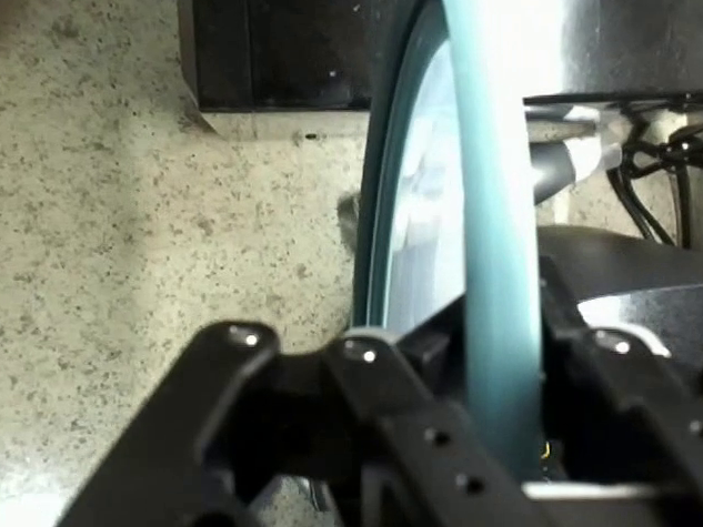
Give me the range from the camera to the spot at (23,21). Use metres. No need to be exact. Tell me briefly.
In this image, the depth of the spot at (23,21) is roughly 0.61 metres.
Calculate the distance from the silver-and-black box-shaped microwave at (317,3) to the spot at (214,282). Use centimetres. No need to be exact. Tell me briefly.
The silver-and-black box-shaped microwave at (317,3) and the spot at (214,282) are 33 centimetres apart.
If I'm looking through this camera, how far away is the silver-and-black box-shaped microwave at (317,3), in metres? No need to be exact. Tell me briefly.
Measured from the camera, the silver-and-black box-shaped microwave at (317,3) is 0.35 metres away.
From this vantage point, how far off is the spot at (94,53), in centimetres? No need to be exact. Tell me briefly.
Measured from the camera, the spot at (94,53) is 62 centimetres away.
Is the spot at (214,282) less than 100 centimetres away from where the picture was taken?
yep
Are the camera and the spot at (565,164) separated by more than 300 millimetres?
yep
